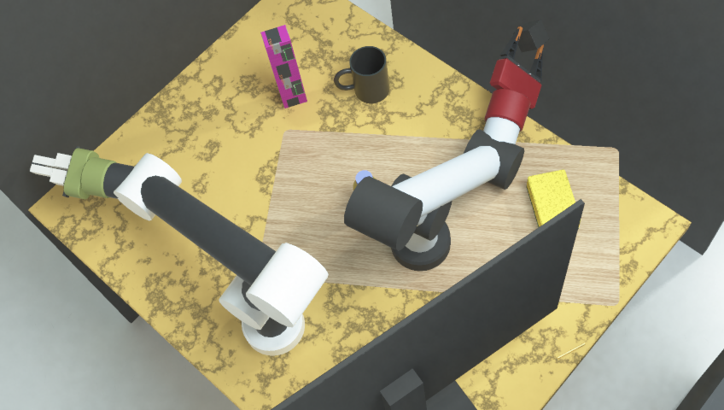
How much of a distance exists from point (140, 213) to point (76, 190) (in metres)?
0.119

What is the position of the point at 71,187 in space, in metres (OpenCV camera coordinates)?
(-0.514, -0.031, 1.581)

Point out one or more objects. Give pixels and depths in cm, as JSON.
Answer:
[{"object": "sponge", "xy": [549, 195], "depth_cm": 159.7}, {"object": "box", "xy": [284, 66], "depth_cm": 166.9}]

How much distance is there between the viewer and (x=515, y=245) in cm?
111.1

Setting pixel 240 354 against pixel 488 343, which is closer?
pixel 488 343

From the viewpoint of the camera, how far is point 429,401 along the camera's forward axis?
1.477 metres

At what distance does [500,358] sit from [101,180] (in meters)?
0.756

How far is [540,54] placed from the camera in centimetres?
170.7

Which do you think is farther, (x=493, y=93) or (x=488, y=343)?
(x=493, y=93)

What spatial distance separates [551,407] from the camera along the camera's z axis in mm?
2090

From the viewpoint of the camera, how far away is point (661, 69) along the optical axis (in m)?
1.809

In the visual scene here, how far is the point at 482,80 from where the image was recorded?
2.357m

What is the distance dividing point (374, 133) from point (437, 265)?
30.7 centimetres

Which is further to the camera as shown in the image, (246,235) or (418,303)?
(418,303)

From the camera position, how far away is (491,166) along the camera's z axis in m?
1.561

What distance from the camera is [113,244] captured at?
1.683 m

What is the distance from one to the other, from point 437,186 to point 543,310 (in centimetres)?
25.9

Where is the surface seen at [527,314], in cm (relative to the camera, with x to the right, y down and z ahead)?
(25.5, 16.9, 137.9)
